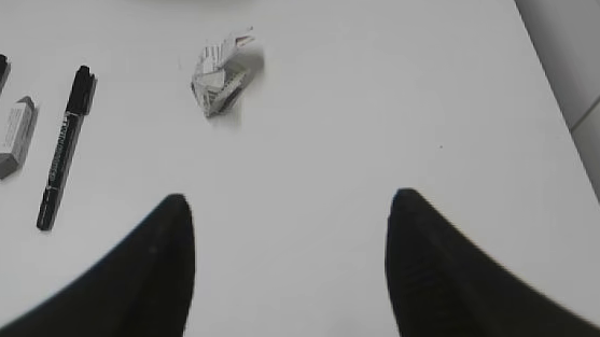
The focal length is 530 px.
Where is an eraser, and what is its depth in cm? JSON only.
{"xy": [11, 153], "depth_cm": 36.2}
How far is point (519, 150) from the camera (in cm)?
42.0
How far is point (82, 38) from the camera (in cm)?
45.1
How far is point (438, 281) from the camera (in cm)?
8.8
